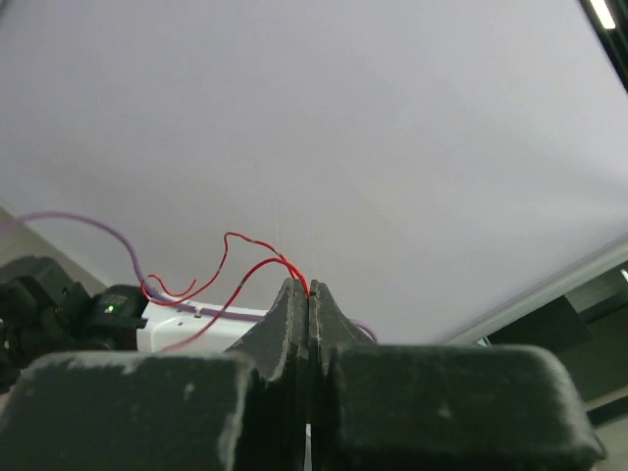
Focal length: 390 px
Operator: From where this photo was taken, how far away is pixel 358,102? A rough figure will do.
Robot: 63 cm
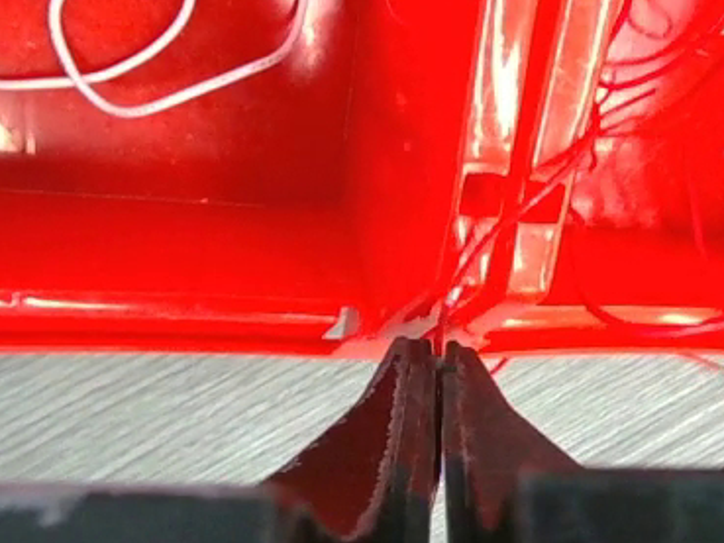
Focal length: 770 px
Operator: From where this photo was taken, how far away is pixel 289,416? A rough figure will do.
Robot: 22 cm
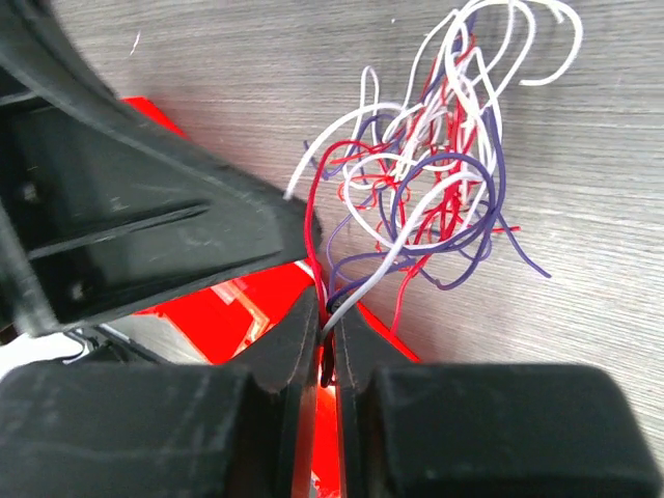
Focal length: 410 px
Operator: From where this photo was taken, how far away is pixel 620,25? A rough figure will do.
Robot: 17 cm
